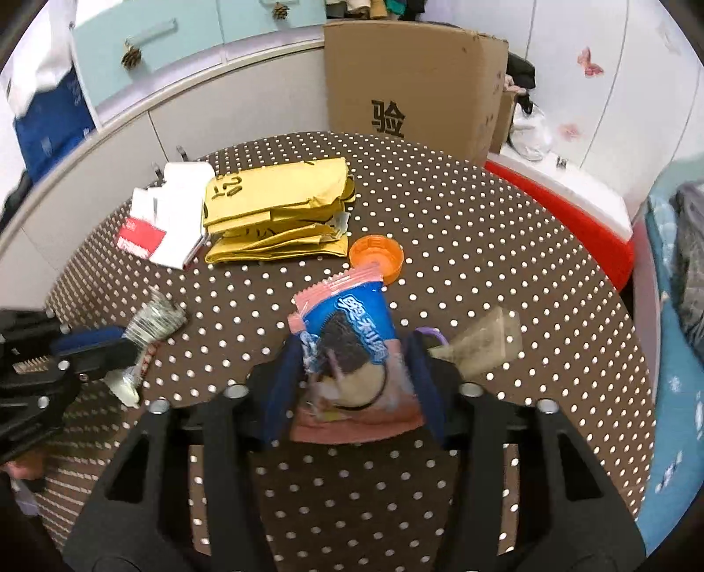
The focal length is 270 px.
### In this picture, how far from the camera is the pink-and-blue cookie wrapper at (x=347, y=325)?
I'd estimate 11.2 cm.

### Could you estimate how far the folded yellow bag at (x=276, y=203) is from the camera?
Estimated at 13.5 cm.

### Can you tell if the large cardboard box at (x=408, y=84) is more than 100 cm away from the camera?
no

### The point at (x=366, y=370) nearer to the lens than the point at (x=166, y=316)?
yes

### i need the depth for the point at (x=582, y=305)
13.3 cm from the camera.

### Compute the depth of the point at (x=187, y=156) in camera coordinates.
That's 50.1 cm.

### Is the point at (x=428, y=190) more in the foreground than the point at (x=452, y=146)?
yes

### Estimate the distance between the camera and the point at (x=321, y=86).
68.7 cm from the camera.

